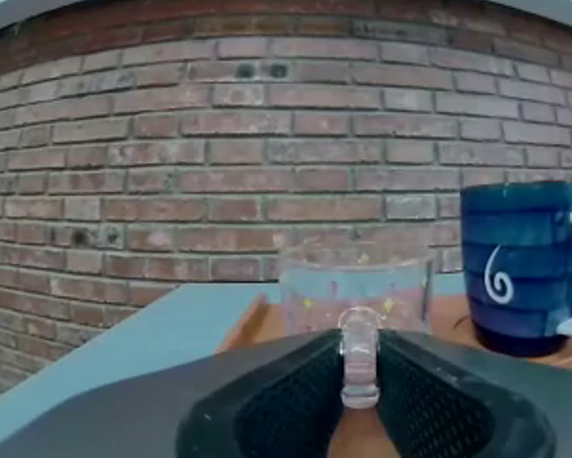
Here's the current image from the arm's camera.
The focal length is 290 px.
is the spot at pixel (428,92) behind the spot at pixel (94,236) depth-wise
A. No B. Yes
A
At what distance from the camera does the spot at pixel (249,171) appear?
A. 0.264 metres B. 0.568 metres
B
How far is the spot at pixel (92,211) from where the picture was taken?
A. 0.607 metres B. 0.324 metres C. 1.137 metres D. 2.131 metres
A
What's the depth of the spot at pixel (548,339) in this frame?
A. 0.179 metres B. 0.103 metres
B
